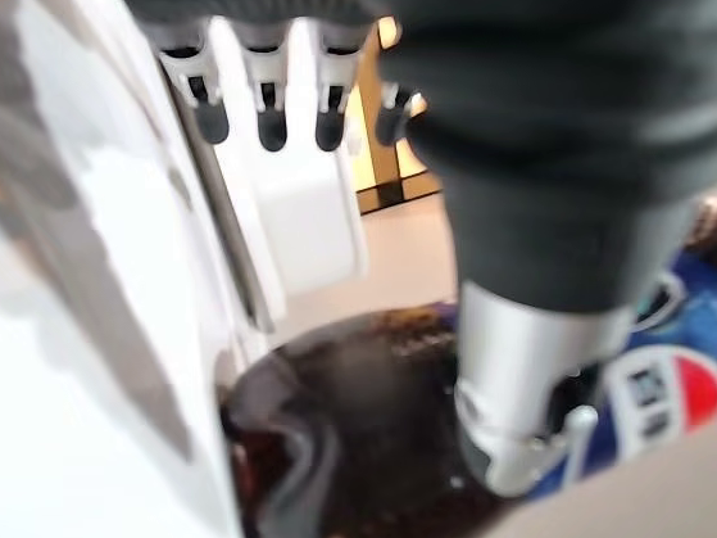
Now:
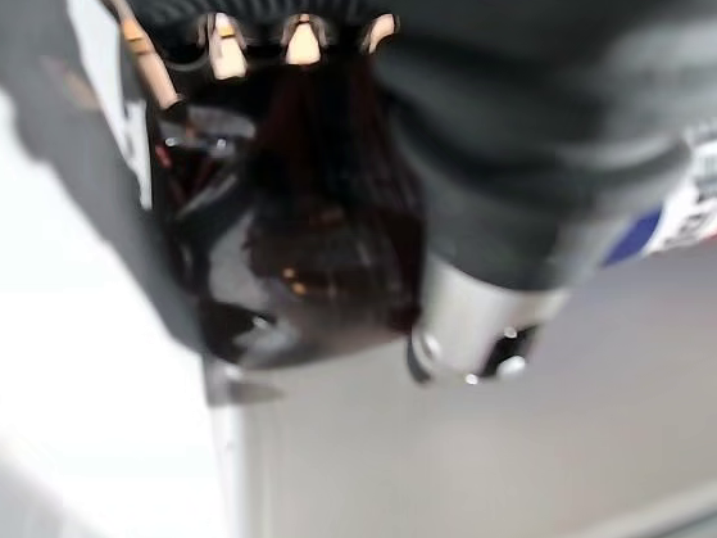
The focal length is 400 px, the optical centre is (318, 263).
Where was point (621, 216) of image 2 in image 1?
on the gripper
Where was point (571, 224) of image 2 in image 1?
on the gripper
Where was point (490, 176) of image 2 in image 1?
on the gripper
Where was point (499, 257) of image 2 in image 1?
on the gripper
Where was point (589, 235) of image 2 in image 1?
on the gripper
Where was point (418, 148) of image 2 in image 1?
on the gripper
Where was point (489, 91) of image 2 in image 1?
on the gripper
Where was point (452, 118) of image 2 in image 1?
on the gripper
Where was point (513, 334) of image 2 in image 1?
on the gripper
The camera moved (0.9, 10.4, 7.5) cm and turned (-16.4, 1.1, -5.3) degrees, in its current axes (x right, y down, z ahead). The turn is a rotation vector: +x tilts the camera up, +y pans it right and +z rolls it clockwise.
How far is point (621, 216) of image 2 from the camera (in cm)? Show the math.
Match in image 1: it moves with the camera, so can't triangulate
Depth by eye ≈ 6.0 cm
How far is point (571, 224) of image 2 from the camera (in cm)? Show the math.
Match in image 1: it moves with the camera, so can't triangulate
Depth by eye ≈ 6.3 cm
